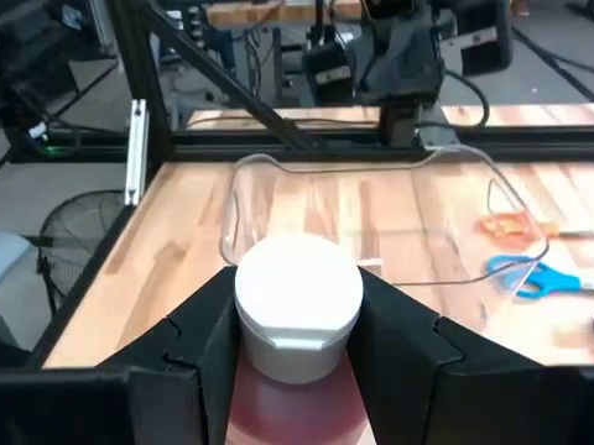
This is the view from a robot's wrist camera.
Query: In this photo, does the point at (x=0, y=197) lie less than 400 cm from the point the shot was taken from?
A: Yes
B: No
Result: A
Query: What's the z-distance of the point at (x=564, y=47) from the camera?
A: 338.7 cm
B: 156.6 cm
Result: A
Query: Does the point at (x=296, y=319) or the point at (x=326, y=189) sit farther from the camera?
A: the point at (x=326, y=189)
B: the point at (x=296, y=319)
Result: A
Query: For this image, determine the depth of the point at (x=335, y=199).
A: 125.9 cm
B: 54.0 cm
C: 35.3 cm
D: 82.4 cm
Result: B
